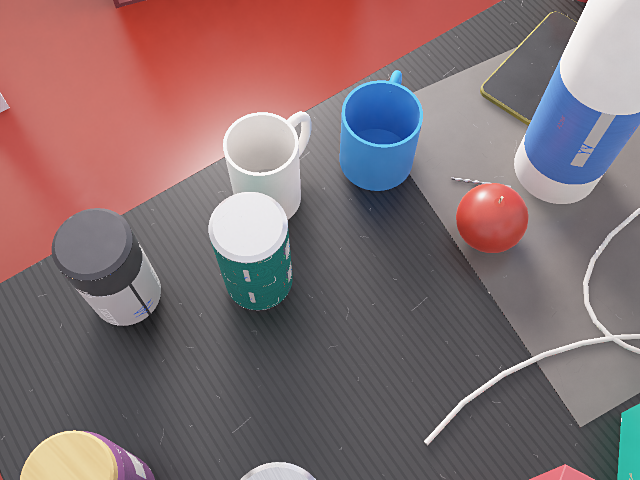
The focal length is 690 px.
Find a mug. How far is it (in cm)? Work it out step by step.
Location: (381, 125)
Edge pixels: (378, 190), (383, 81)
Apparent size = √((383 - 378)² + (190 - 81)²) = 109 px
True size ≈ 11.0 cm
Depth = focal length × true size / apparent size = 690 × 11.0 / 109 = 69.6 cm
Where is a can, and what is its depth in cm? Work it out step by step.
Location: (252, 249)
Edge pixels: (215, 254), (289, 247)
Apparent size = √((289 - 215)² + (254 - 247)²) = 74 px
True size ≈ 6.3 cm
Depth = focal length × true size / apparent size = 690 × 6.3 / 74 = 58.7 cm
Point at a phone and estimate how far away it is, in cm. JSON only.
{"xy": [529, 68], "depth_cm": 78.0}
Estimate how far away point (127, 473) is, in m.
0.500
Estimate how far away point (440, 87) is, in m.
0.779
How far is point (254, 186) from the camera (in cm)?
63.3
